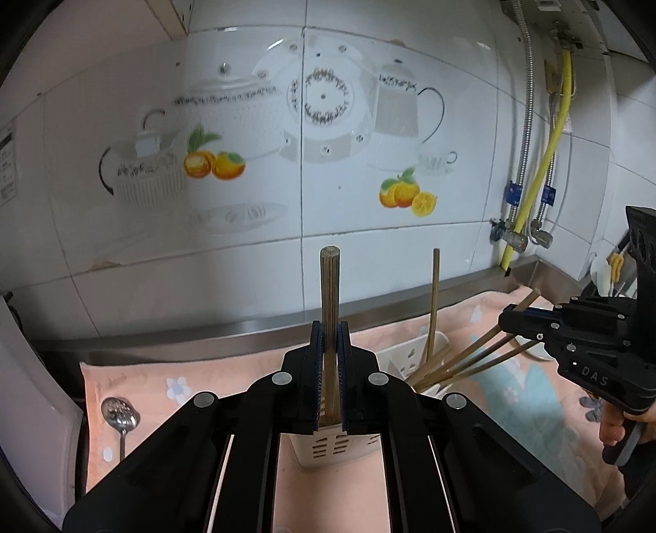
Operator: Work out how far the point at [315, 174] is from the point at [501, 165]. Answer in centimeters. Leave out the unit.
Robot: 34.5
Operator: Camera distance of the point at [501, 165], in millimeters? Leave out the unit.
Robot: 354
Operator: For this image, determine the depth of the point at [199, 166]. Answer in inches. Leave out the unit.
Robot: 8.6
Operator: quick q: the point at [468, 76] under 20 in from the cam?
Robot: Yep
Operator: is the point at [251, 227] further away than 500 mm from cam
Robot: Nope
